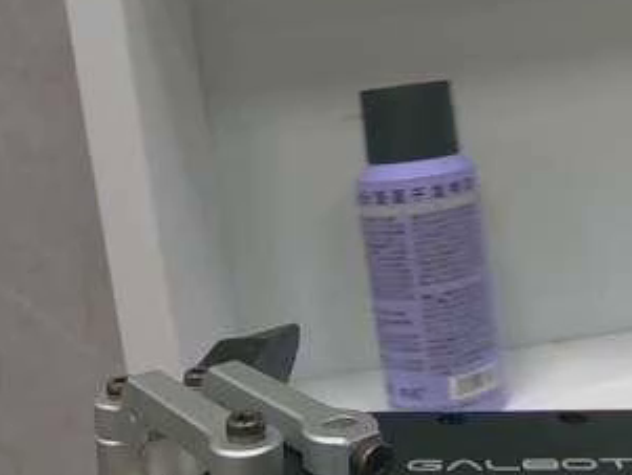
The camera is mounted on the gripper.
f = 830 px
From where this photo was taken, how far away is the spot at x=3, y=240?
The spot at x=3, y=240 appears at a camera distance of 14.4 inches.

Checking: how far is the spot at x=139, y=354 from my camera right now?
The estimated depth of the spot at x=139, y=354 from the camera is 10.7 inches.

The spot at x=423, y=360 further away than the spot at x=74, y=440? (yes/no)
no

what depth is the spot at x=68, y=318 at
The spot at x=68, y=318 sits 14.4 inches from the camera.

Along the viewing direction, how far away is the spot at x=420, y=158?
The distance between the lens and the spot at x=420, y=158 is 10.8 inches.

